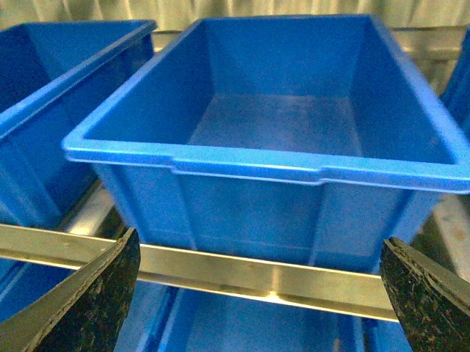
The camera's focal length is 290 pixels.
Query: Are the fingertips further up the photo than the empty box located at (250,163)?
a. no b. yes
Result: a.
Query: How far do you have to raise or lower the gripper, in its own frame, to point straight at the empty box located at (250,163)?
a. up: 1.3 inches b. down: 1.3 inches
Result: b.
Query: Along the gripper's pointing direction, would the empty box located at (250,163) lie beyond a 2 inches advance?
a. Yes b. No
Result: a.
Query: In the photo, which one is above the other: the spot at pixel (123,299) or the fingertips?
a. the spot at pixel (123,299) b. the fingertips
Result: b.
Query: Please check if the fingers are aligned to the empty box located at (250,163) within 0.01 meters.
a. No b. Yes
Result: a.
